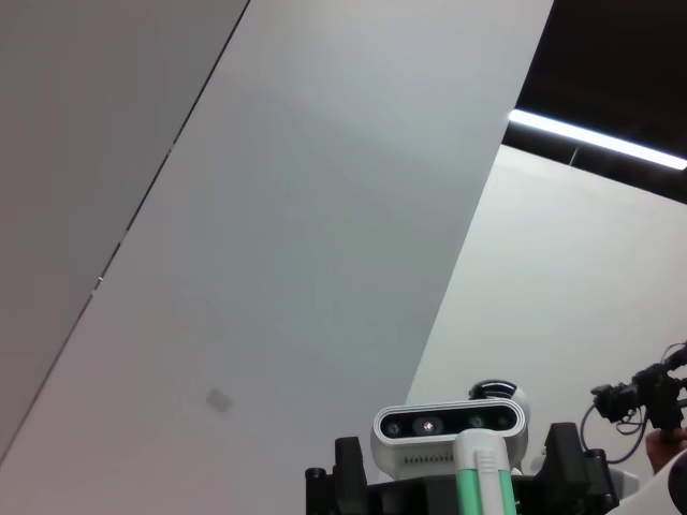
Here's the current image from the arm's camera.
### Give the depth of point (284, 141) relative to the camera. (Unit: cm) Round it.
It's about 85 cm away.

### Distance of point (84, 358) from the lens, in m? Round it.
About 0.77 m from the camera.

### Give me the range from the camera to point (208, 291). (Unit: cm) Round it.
Depth: 79 cm.

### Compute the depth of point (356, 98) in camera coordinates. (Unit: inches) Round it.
Roughly 34 in.

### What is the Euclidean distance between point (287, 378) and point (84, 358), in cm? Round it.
About 24 cm.

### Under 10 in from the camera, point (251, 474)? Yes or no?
no

